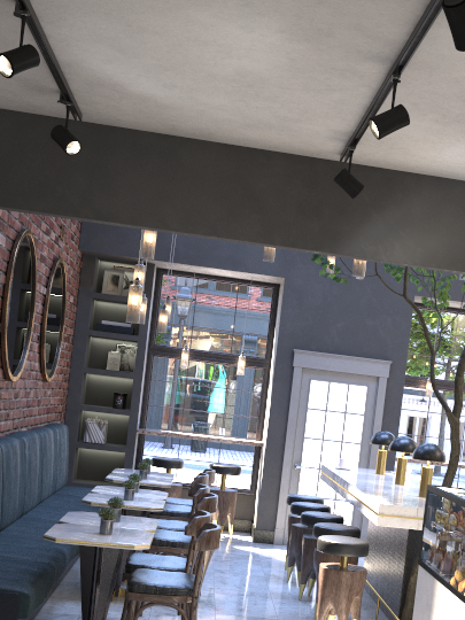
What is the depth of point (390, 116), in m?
3.833
